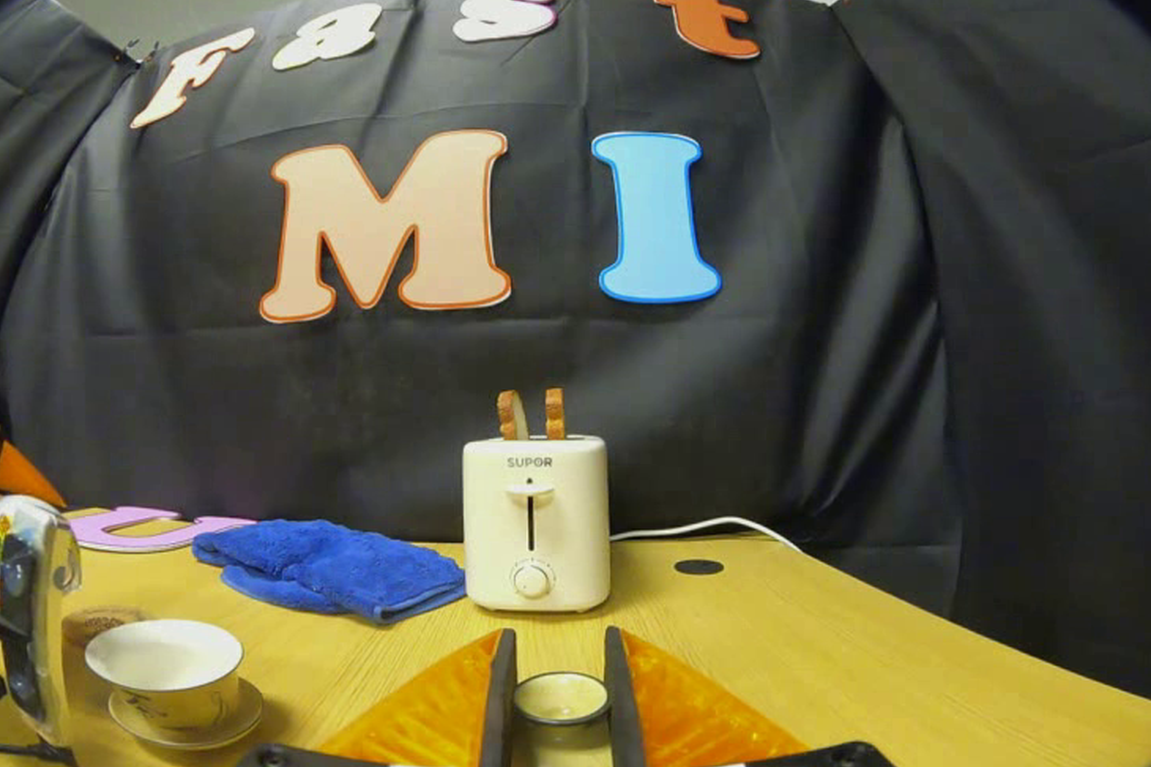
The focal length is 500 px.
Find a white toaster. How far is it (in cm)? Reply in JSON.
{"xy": [533, 478], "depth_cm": 42.6}
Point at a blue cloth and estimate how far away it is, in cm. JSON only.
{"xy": [308, 565], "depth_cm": 47.1}
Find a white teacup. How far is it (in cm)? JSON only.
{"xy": [167, 660], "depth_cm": 18.1}
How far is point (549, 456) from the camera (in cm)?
42.4
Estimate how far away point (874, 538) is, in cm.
64.5
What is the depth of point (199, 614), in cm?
35.8
